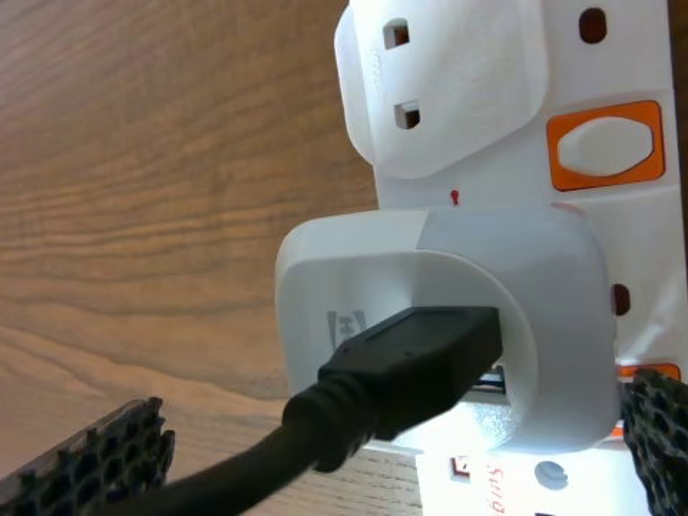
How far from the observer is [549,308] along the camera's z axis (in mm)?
70

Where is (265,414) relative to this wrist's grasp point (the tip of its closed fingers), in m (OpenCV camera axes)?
(-0.038, 0.029, 0.096)

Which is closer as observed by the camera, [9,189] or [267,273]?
[267,273]

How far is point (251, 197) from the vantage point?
174mm

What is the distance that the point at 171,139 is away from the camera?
192 mm

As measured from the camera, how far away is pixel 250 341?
0.618ft

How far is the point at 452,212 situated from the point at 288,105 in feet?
0.311

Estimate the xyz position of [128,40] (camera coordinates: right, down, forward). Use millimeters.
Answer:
(-88, -89, 195)

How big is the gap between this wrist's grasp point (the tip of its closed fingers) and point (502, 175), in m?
0.059

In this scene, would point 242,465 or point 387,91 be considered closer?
point 242,465

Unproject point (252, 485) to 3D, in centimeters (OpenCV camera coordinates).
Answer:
(-0.8, 2.0, 4.1)

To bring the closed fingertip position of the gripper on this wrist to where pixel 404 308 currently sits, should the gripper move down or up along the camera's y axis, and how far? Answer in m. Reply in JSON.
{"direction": "up", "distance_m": 0.026}

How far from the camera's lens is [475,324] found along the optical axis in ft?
0.210

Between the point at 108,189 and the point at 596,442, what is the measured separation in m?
0.220

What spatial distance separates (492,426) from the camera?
76 mm

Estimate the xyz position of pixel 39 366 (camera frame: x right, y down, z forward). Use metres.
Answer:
(-0.184, 0.066, 0.294)

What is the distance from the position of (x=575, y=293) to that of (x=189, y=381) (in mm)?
185

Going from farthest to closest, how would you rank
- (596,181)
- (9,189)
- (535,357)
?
(9,189), (596,181), (535,357)

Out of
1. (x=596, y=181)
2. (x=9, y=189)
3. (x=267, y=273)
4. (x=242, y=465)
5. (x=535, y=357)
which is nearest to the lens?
(x=242, y=465)

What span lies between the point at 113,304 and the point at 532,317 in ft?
0.722

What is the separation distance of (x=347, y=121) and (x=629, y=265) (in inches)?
2.77

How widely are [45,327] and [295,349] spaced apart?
0.244m

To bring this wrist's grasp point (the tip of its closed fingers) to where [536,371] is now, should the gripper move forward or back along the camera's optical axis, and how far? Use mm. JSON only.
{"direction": "back", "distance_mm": 24}

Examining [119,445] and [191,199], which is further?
[191,199]

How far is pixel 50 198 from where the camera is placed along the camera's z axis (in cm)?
25.1

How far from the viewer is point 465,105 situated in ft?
0.316

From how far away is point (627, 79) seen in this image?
8.6cm
